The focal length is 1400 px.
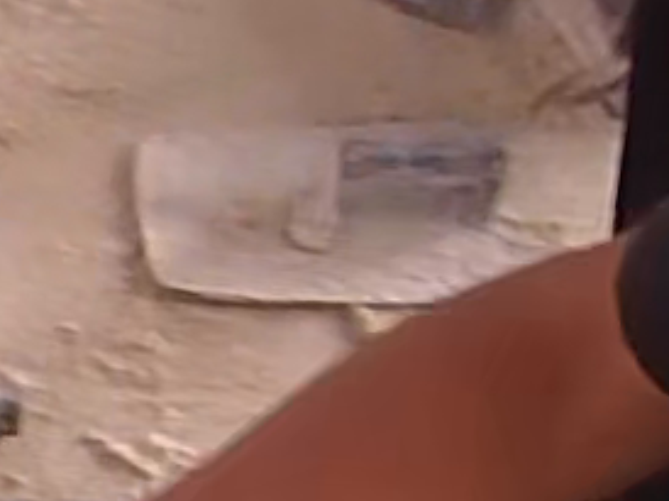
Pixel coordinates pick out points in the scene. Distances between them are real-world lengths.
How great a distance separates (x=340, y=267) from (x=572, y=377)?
48.4cm

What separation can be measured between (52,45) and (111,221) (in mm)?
168

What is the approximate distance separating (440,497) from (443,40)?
0.64 meters

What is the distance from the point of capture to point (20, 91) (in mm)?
971

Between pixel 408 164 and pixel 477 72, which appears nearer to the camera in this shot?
pixel 408 164

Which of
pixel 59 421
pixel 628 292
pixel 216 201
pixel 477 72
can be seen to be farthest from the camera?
pixel 477 72

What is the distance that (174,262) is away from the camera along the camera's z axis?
35.02 inches

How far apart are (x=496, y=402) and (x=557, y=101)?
0.53 metres

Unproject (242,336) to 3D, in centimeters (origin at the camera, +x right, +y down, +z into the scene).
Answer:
(-5.7, 5.3, 87.3)

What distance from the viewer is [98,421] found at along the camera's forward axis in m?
0.83

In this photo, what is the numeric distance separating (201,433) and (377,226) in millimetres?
184

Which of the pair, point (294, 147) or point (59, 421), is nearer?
point (59, 421)

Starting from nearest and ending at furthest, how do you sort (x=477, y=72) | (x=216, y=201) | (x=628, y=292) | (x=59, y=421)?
(x=628, y=292)
(x=59, y=421)
(x=216, y=201)
(x=477, y=72)

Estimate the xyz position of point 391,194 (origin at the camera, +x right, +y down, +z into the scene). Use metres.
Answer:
(0.037, -0.037, 0.934)

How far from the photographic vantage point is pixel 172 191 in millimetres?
918

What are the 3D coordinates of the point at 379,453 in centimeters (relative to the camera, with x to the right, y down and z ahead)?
(1.4, 6.2, 43.0)

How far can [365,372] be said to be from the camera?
43.3 centimetres

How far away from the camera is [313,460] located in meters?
0.43

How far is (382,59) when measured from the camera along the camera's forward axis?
3.309 feet

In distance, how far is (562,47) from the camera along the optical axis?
1.01 metres

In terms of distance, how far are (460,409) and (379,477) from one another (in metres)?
0.03

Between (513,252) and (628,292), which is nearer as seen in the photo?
(628,292)

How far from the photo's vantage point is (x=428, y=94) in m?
1.00
